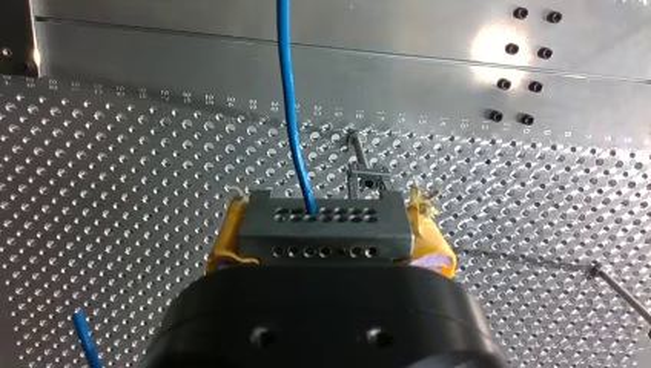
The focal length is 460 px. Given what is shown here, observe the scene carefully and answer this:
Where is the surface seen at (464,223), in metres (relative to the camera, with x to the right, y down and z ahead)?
(0.145, 0.035, 0.477)

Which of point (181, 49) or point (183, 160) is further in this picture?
point (183, 160)

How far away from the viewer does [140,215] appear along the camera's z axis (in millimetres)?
464

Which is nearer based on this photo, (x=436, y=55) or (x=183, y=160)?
(x=436, y=55)

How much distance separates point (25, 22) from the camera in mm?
388

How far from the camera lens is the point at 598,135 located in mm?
444

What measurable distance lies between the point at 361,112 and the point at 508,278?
24.7 centimetres

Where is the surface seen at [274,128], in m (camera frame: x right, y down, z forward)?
(-0.047, -0.058, 0.434)

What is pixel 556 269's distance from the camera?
0.50m

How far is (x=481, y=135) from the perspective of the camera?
0.44 m

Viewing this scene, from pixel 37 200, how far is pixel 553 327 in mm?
568

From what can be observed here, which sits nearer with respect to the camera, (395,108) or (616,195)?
(395,108)

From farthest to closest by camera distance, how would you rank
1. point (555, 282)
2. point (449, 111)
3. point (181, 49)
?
point (555, 282)
point (449, 111)
point (181, 49)

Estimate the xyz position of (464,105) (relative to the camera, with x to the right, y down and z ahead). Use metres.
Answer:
(0.131, -0.079, 0.430)

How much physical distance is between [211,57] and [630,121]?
0.40 meters

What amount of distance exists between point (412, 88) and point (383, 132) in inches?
1.92

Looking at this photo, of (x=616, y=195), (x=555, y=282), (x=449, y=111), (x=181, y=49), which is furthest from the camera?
(x=555, y=282)

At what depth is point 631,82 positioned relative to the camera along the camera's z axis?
425 mm

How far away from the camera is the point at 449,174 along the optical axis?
45.5 cm

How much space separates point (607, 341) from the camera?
0.54m

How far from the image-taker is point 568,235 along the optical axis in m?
0.48

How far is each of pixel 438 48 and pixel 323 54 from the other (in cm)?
10.3

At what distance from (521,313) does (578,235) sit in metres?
0.11
